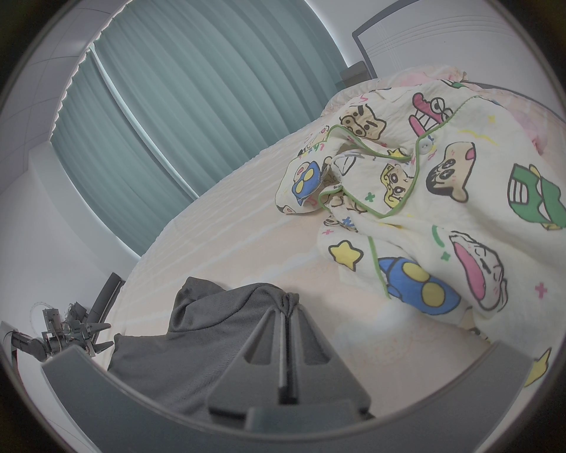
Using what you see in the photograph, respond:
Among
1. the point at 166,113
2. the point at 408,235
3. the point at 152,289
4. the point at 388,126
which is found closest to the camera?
the point at 408,235

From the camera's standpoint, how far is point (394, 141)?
0.368ft

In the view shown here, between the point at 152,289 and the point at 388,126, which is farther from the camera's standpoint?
the point at 152,289

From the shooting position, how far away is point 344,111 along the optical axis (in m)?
0.132

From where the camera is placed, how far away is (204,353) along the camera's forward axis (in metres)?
0.109

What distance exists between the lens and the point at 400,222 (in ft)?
0.281

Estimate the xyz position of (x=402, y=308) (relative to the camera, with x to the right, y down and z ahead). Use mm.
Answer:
(73, 50, 71)

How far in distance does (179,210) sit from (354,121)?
5.837 feet

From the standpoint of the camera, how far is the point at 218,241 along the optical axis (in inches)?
11.11

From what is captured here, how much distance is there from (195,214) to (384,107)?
2.407 feet

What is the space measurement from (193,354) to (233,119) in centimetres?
140.6

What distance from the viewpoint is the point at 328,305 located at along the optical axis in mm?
100

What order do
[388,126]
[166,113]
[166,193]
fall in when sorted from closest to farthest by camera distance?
1. [388,126]
2. [166,113]
3. [166,193]

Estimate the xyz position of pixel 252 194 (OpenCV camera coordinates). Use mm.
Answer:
(-75, -79, 370)

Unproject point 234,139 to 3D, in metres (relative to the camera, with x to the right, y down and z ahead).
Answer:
(-0.407, -0.733, 1.148)

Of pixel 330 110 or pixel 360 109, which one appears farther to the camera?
pixel 330 110

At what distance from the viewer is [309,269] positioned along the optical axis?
0.433ft

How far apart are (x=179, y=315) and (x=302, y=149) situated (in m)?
0.280

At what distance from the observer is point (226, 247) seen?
24.5 centimetres

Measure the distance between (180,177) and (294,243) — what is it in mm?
1553

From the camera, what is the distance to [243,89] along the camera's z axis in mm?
923

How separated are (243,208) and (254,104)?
1.158 meters

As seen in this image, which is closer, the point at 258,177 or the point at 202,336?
the point at 202,336
